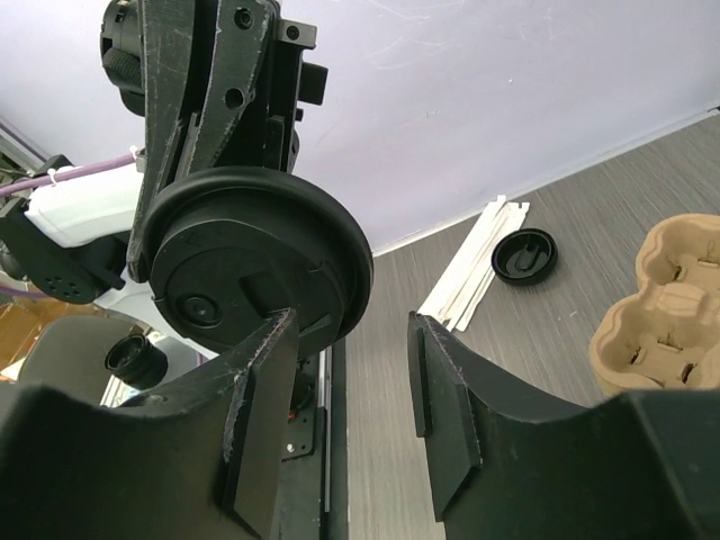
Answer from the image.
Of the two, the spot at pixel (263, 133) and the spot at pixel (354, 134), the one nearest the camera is the spot at pixel (263, 133).
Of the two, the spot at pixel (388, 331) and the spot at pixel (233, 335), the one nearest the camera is the spot at pixel (233, 335).
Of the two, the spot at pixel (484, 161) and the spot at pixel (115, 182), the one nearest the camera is the spot at pixel (115, 182).
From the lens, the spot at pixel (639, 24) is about 23.7 inches away.
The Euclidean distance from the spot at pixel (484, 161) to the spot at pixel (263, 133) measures 24.0 inches.
